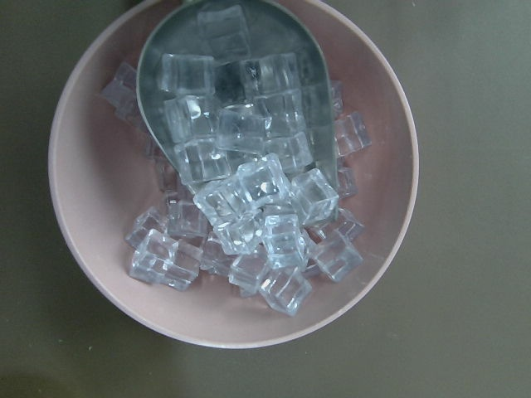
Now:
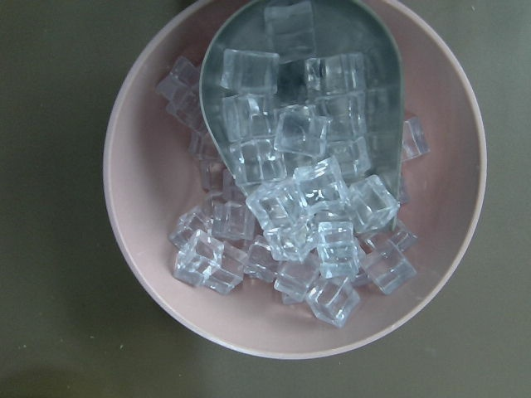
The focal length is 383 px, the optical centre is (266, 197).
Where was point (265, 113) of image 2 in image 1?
[207, 113]
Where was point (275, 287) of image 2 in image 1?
[230, 281]
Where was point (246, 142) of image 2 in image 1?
[189, 142]
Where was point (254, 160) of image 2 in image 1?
[196, 159]
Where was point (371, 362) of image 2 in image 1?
[336, 350]
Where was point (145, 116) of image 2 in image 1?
[92, 121]
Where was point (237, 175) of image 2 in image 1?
[183, 174]
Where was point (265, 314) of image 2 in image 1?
[223, 307]
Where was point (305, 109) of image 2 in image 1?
[244, 108]
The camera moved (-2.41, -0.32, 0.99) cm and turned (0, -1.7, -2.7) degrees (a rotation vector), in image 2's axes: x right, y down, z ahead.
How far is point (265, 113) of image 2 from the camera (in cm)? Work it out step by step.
In image 1: (207, 113)
Lens distortion: small
Corrected for the turn = (207, 113) rotated by (0, 1.7, 2.7) degrees = (223, 111)
Shift in x = 223 - 265 = -42 px
Pixels from centre = 223 - 266 = -43 px
Depth = (focal length × move right - pixels from centre × move ahead) / shift = (383 × (-2.41) - (-43) × 0.99) / (-42) = (-923.03 - (-42.57)) / (-42) = -880.46 / (-42) = 21.0 cm
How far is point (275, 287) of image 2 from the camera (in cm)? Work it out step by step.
In image 1: (230, 281)
Lens distortion: small
Corrected for the turn = (230, 281) rotated by (0, 1.7, 2.7) degrees = (238, 279)
Shift in x = 238 - 275 = -37 px
Pixels from centre = 238 - 266 = -28 px
Depth = (focal length × move right - pixels from centre × move ahead) / shift = (383 × (-2.41) - (-28) × 0.99) / (-37) = (-923.03 - (-27.72)) / (-37) = -895.31 / (-37) = 24.2 cm
